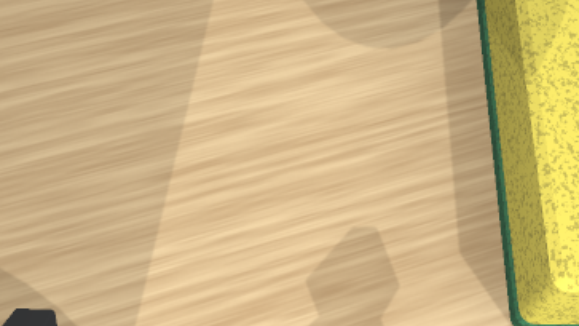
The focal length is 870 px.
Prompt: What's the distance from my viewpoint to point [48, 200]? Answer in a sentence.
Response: Its depth is about 203 mm.

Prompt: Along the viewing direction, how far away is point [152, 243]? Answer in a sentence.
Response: I'd say 200 mm.

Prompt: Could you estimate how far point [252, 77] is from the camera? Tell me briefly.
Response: Somewhere near 221 mm.

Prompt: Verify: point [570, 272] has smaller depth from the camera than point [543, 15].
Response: yes

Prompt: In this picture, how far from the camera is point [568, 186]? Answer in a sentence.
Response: The camera is 176 mm from point [568, 186].

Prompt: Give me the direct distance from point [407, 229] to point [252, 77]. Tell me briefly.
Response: ~55 mm

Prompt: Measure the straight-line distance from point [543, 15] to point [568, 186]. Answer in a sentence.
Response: My estimate is 43 mm.

